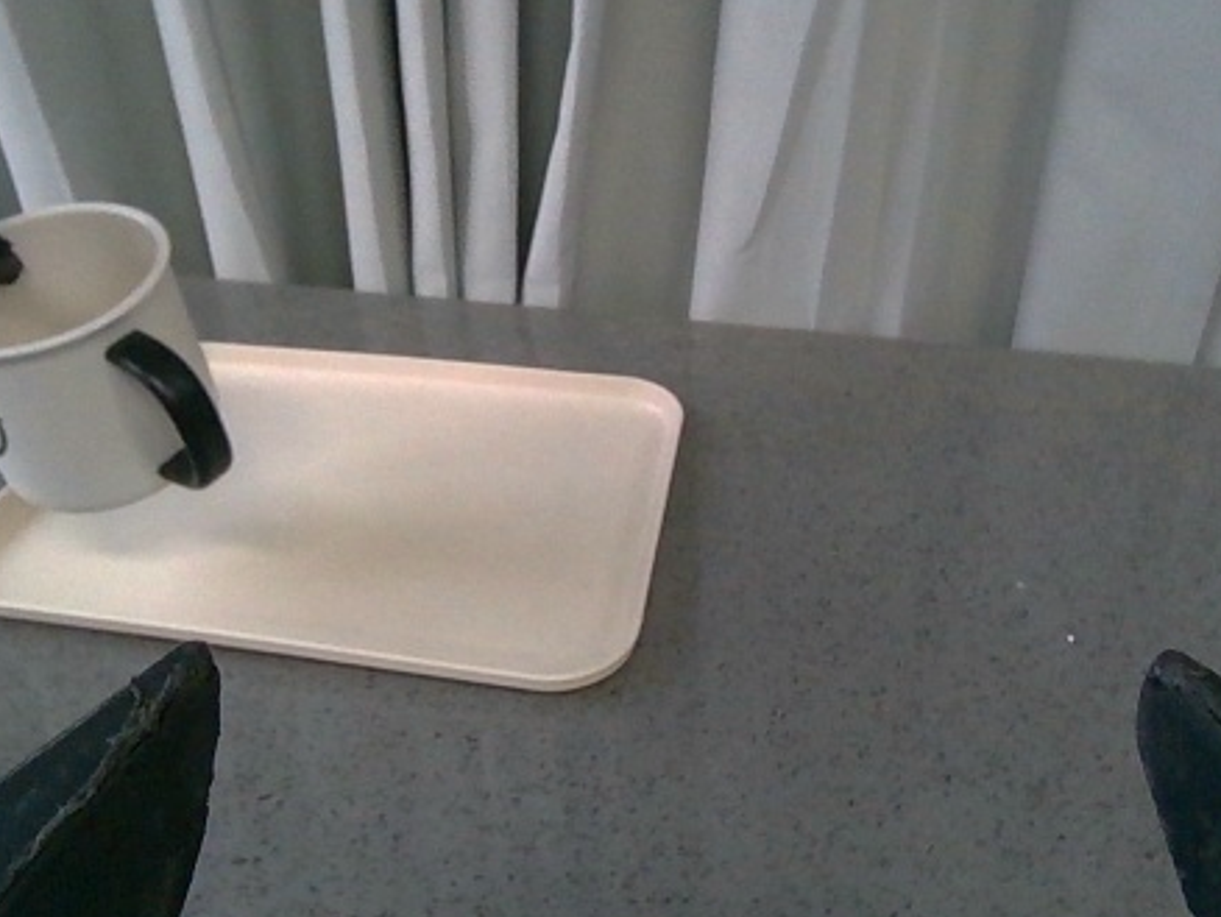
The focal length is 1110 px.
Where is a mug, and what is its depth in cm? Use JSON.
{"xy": [76, 374], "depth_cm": 40.0}
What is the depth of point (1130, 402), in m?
0.604
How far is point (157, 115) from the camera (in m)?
0.716
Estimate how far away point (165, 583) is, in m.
0.478
